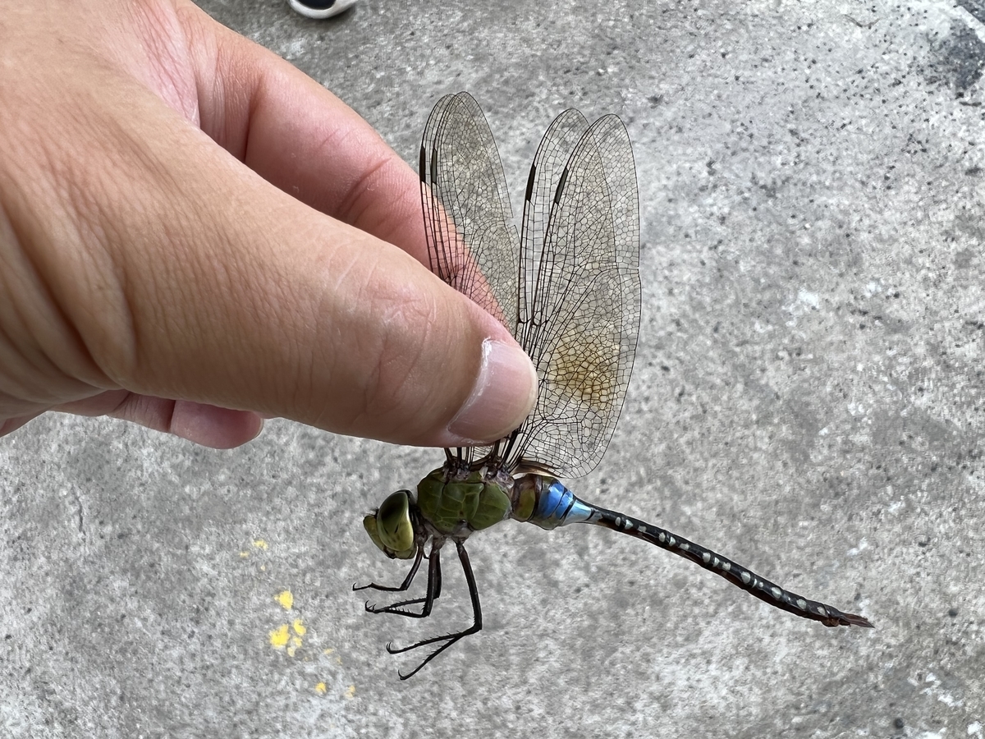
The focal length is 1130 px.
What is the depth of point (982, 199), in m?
0.205
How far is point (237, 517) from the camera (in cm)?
19.8
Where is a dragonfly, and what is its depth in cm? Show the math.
Location: (561, 341)
Opposite edges: (478, 629), (557, 117)
Apparent size = √((557 − 478)² + (629 − 117)²) = 518 px
Real size ≈ 7.3 cm
Depth = focal length × real size / apparent size = 1130 × 7.3 / 518 = 15.9 cm
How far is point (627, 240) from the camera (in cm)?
16.1
